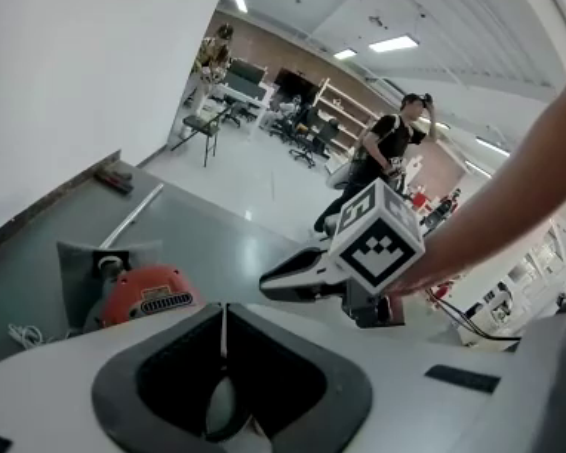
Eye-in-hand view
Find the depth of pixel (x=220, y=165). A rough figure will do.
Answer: 273 cm
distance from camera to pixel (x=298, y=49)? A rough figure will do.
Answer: 461 cm
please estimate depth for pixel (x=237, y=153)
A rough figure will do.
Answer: 338 cm
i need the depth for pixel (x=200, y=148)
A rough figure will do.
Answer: 277 cm
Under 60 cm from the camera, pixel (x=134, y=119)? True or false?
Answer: false
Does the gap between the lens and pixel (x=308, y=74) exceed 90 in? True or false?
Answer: true
